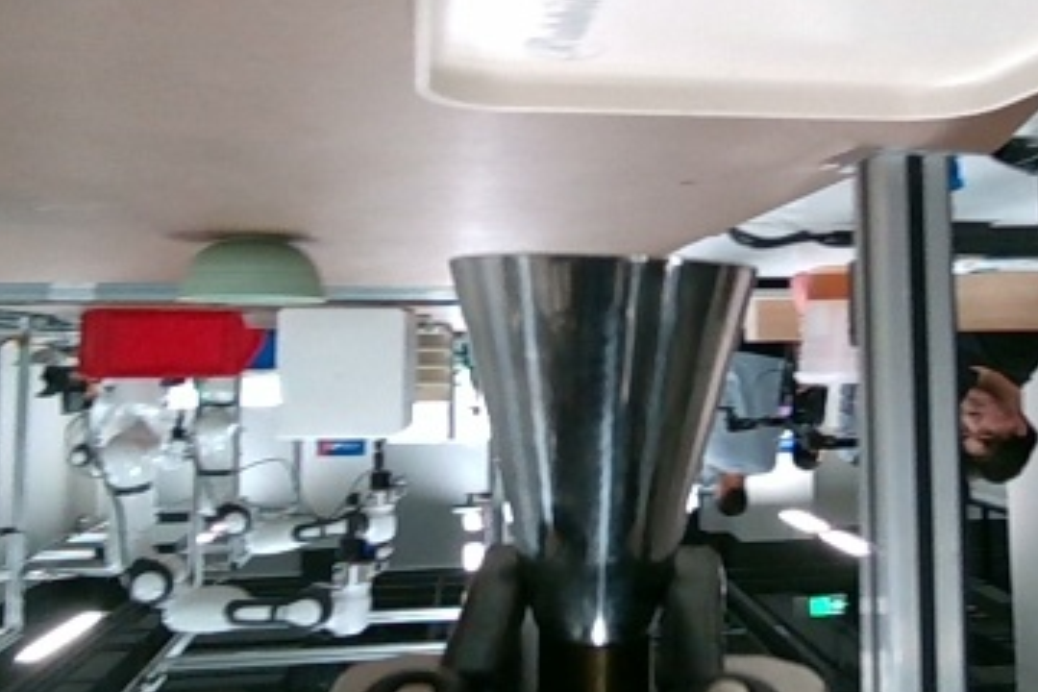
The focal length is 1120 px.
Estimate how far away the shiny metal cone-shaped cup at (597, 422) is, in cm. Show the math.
True span ≈ 4.9 cm
Endpoints: (589, 644), (603, 258)
Apparent span = √((603 − 589)² + (644 − 258)²) = 386 px
Depth = focal length × true span ÷ apparent span = 1120 × 4.9 ÷ 386 = 14.2 cm
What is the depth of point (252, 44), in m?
0.381
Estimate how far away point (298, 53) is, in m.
0.391
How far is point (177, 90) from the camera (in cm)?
44.2
